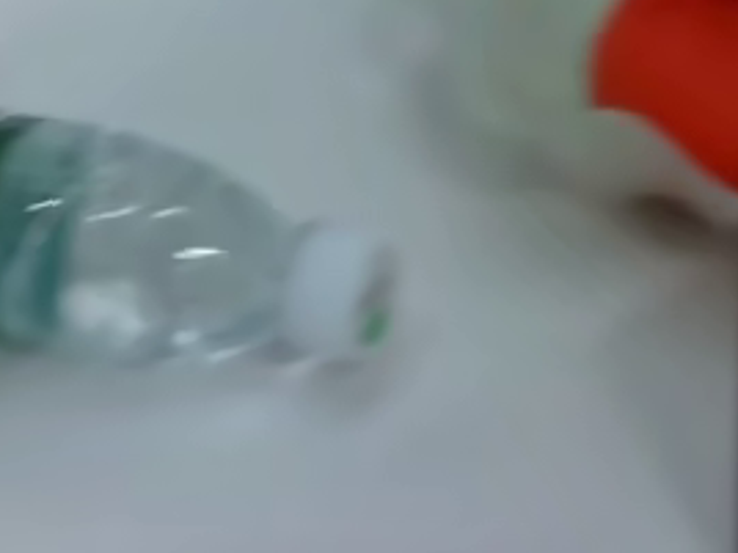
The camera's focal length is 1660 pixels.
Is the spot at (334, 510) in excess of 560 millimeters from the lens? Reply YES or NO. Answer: NO
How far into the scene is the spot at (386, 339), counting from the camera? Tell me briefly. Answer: Somewhere near 445 millimeters.
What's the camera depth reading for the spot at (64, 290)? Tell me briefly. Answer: 414 millimeters, roughly.
